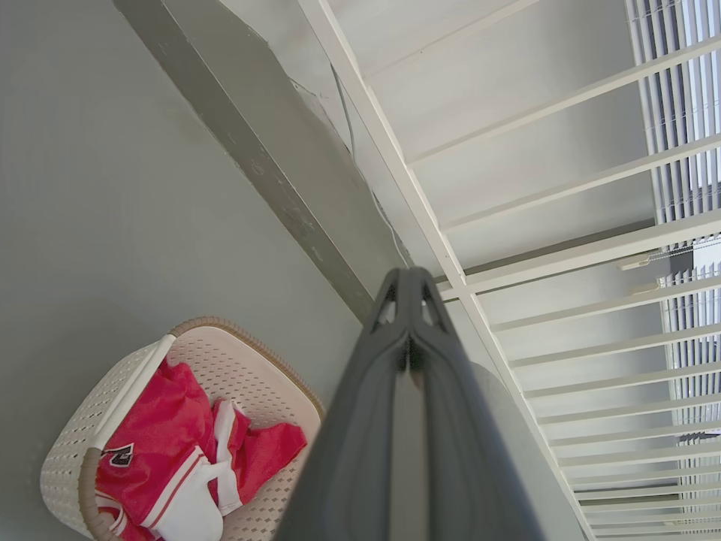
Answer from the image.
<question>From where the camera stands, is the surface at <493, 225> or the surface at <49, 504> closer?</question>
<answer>It's the surface at <49, 504>.</answer>
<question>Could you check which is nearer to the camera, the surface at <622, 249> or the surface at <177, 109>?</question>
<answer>That's the surface at <177, 109>.</answer>
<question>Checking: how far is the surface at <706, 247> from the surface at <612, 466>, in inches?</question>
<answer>Best guess: 41.0 in.</answer>
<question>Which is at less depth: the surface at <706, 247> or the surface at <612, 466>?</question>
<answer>The surface at <706, 247>, by the look of it.</answer>
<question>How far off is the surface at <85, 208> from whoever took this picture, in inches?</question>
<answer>Roughly 18.5 in from the viewpoint.</answer>
